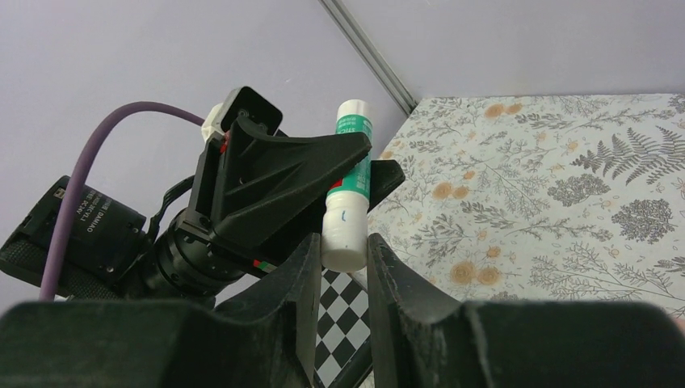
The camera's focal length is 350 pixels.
Of the point at (255, 247) and the point at (530, 244), which lies nearer to the camera?
Answer:
The point at (255, 247)
For this image, determine the depth of the point at (636, 126). In cm, please.
Answer:
49 cm
Give the depth of the point at (100, 119) relative to the camera. In cm, please.
Answer:
60 cm
Is the point at (72, 50) located more distant from the camera compared to the point at (479, 115)? (yes/no)
Answer:
No
Estimate how far from the lens the point at (299, 88) is. In cm, please.
Answer:
78 cm
The point at (530, 244) to the point at (100, 119), how far (cm)?
Answer:
72 cm
How far apart are the point at (72, 50) and the point at (636, 126) in real space, point to point (cm)?
Answer:
87 cm
Distance of the point at (255, 247) relative to the point at (479, 115) (cm)?
Answer:
66 cm
